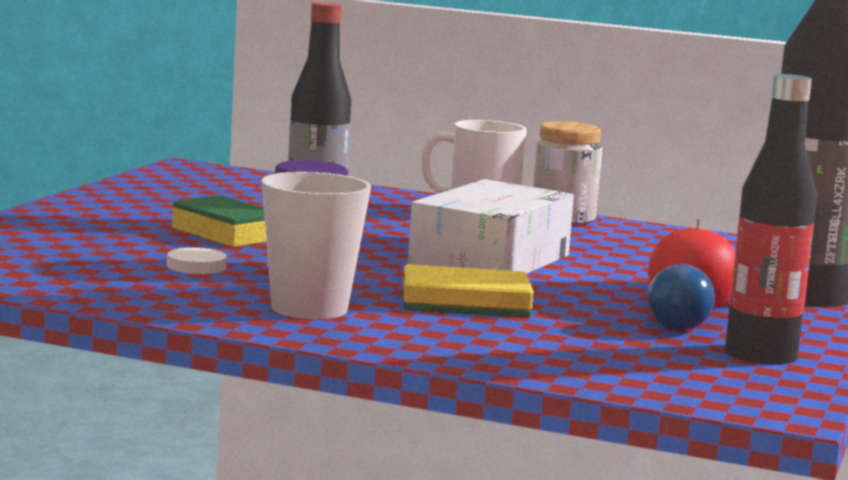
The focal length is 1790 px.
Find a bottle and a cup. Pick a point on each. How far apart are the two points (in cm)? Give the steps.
Bottle: at (774, 235), depth ~ 143.2 cm
Cup: at (313, 240), depth ~ 147.4 cm
Offset in the image plane ~ 37.1 cm
Depth offset = 147.4 - 143.2 = 4.2 cm
Distance = sqrt(offset in the image plane**2 + depth offset**2) = sqrt(37.1**2 + 4.2**2) = 37.3 cm
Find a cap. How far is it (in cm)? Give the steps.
Position in the image: (196, 260)
Edges: (167, 261), (226, 261)
Span in pixels = 226 - 167 = 59 px
Physical span ~ 5.3 cm
Depth = focal length * physical span / span in pixels = 1790 * 5.3 / 59 = 160.8 cm
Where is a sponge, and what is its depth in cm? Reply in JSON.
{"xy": [220, 220], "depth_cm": 173.2}
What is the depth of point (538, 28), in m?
2.180
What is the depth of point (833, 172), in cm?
162.5
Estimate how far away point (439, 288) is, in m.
1.540
